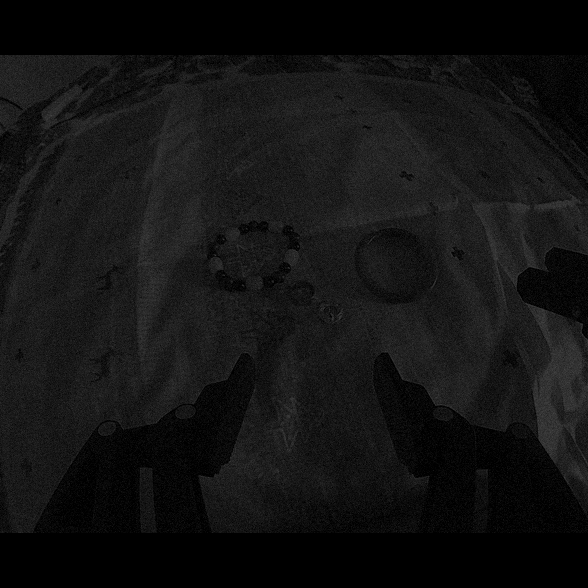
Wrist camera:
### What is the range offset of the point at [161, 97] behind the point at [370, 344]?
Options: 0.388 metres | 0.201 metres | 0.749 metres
0.201 metres

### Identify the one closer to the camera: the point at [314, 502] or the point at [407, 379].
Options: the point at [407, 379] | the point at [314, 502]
the point at [314, 502]

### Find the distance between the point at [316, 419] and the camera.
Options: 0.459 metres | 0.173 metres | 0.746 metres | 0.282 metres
0.173 metres

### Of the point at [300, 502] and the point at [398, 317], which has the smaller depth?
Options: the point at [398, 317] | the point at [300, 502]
the point at [300, 502]

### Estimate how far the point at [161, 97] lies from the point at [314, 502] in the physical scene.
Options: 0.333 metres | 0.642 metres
0.642 metres

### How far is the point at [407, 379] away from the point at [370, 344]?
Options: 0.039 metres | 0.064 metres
0.039 metres

